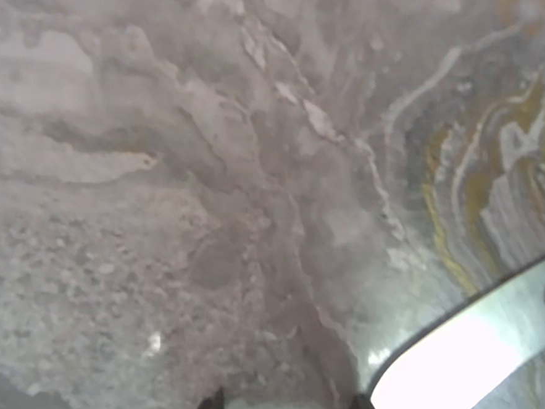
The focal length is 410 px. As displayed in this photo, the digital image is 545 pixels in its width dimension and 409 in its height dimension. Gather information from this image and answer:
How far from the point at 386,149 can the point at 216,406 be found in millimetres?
63

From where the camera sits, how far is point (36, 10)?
7.6 cm

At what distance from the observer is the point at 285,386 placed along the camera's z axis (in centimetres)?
9.8

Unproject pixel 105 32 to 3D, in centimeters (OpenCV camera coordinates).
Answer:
(-3.1, -3.0, 7.7)

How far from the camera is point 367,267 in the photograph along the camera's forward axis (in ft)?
0.295

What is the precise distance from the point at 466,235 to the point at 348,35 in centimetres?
4.6

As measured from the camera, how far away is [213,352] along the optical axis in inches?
3.76

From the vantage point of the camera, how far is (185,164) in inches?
3.29

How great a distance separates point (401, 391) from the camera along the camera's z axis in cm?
9.7

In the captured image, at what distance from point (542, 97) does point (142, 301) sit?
91 mm

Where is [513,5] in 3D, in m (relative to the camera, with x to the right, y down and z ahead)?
(0.046, -0.035, 0.075)

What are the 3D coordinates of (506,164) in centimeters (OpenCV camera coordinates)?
(4.8, -0.8, 8.3)

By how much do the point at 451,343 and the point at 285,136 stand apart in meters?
0.058

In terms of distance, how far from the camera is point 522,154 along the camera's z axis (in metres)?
0.083

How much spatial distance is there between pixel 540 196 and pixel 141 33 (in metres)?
0.086

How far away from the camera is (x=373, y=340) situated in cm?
9.5

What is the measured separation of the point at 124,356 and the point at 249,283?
0.032 meters

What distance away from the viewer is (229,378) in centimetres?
9.8

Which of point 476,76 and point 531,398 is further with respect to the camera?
point 531,398
